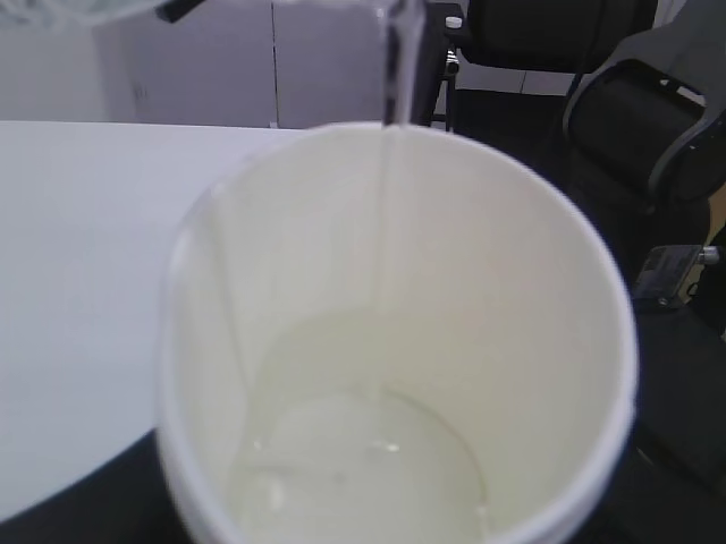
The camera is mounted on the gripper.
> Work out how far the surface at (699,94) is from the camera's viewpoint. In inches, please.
12.9
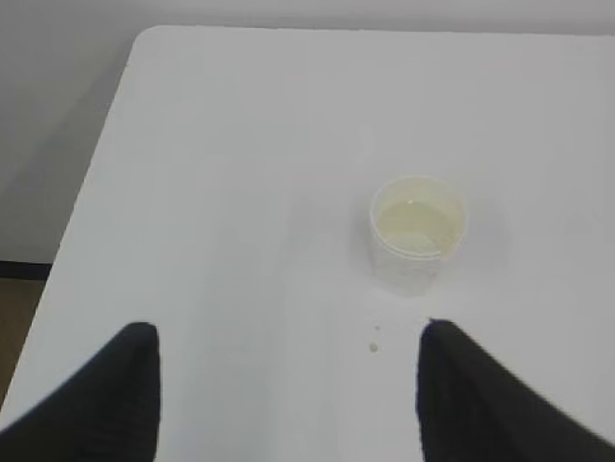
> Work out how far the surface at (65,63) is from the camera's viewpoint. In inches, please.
32.8
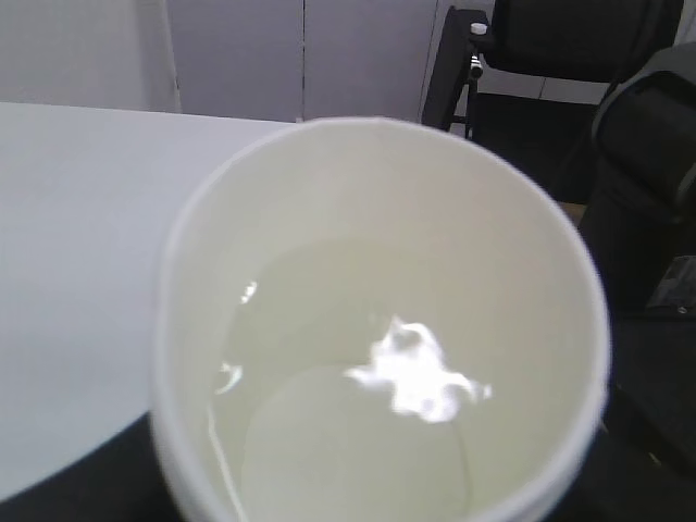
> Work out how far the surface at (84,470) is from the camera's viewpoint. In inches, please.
2.8
